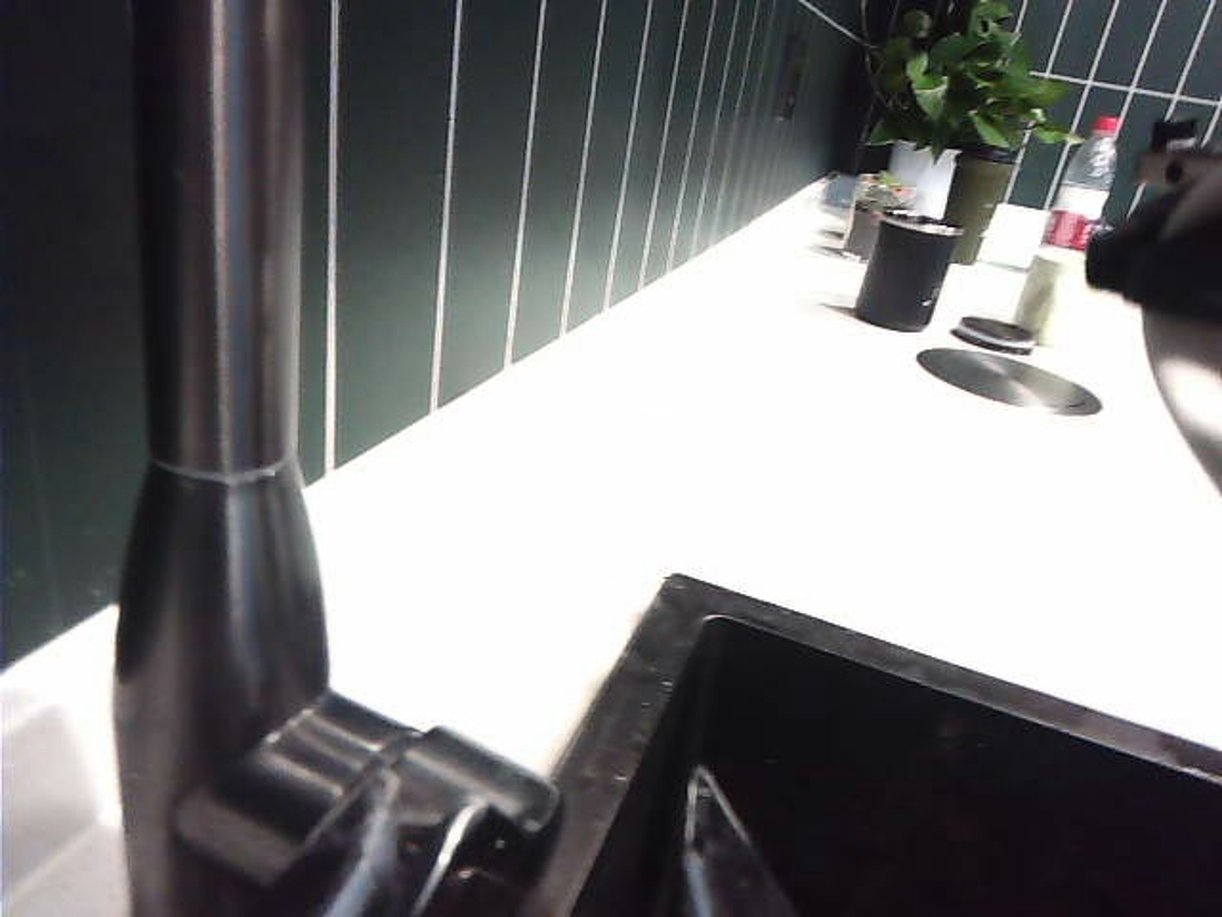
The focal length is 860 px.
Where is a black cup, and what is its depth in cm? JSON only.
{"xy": [913, 247], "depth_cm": 85.8}
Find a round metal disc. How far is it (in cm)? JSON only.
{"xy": [995, 377], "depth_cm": 81.0}
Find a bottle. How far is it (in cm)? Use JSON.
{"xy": [1083, 190], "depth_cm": 118.8}
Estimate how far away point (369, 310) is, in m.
0.34
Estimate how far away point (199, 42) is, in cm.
12.5
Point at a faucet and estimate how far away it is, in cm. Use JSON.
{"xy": [277, 797], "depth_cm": 16.7}
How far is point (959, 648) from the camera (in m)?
0.40
